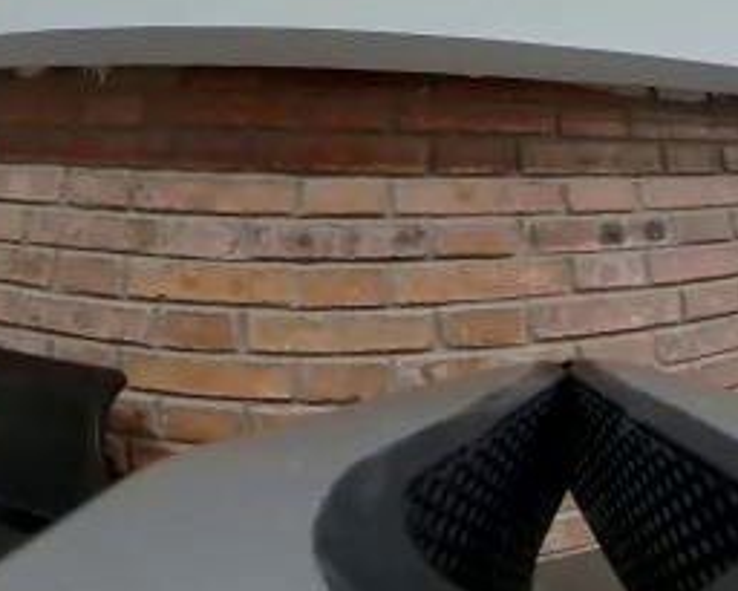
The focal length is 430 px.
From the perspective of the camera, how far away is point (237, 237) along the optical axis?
61.6 centimetres

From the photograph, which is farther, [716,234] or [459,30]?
[716,234]

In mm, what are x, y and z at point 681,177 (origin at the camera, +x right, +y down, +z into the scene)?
(476, -161, 540)

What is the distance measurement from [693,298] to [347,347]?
19.63 inches

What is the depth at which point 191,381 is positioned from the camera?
0.622 m

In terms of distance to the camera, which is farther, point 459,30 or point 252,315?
point 252,315

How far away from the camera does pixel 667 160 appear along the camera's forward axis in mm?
543

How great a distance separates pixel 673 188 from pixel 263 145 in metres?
0.616

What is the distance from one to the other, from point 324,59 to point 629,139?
469mm

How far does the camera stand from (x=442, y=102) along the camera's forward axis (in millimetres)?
584

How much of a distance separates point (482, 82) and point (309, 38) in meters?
0.258

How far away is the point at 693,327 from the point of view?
1.782 feet

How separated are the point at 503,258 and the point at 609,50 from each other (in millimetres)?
317

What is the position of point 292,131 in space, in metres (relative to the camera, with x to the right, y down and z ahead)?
(-0.116, -0.218, 0.608)

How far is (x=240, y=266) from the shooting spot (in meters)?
0.615

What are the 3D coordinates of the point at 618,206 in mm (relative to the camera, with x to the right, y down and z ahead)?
(354, -115, 555)

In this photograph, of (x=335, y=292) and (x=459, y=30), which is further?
(x=335, y=292)

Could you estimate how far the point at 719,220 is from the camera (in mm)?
534

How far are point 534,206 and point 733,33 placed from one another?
16.40 inches

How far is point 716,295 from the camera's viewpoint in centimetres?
53.7

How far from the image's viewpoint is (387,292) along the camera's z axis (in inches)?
23.39
